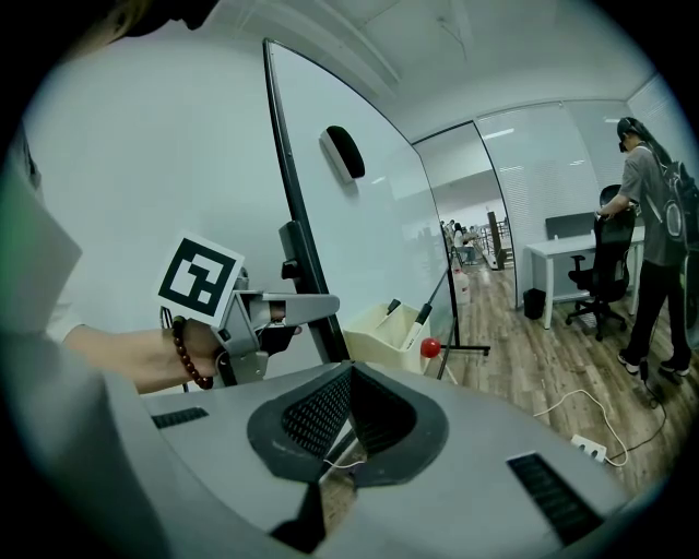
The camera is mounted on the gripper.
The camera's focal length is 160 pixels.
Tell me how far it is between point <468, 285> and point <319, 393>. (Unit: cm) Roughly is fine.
282 cm

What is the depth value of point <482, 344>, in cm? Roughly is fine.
130 cm

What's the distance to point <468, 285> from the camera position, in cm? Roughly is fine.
223 cm

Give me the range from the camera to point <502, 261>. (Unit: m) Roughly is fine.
2.83 m

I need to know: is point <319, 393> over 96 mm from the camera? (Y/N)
N

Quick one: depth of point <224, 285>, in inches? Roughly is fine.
5 in

